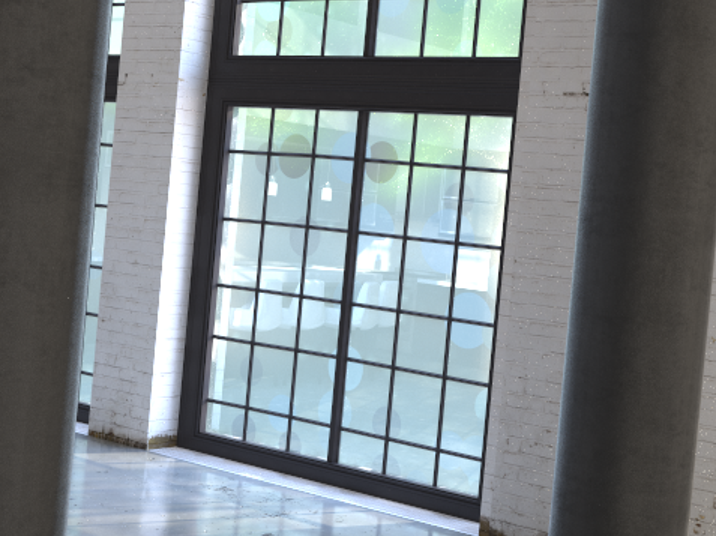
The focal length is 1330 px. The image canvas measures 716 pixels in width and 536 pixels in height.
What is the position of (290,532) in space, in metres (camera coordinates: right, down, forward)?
(-0.33, 1.31, 6.64)

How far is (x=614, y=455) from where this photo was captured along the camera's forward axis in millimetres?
4875

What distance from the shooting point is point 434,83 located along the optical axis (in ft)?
24.3

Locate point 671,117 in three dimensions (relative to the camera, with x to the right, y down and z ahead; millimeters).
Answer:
(1142, -546, 4801)

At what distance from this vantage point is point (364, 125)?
777 centimetres

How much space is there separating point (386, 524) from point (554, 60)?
2542mm

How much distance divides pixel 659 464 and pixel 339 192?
3.47m

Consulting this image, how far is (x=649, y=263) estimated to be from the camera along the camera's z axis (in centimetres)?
483

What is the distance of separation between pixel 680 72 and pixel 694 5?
25 centimetres

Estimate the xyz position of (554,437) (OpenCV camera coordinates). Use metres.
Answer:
(0.98, 0.84, 6.63)

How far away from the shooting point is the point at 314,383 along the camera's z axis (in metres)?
8.00

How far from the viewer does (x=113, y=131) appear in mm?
9121

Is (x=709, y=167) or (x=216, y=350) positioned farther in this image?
(x=216, y=350)

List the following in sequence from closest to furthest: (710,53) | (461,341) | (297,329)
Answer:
(710,53)
(461,341)
(297,329)

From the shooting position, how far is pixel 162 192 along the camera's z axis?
8359 mm

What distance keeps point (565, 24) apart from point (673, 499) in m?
2.69

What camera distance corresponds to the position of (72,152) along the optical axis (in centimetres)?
253

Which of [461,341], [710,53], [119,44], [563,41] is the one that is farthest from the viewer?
[119,44]

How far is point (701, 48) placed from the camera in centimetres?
480

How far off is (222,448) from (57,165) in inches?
237

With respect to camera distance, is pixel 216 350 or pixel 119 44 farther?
pixel 119 44

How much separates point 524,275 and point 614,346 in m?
1.90

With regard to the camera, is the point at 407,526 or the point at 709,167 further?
the point at 407,526
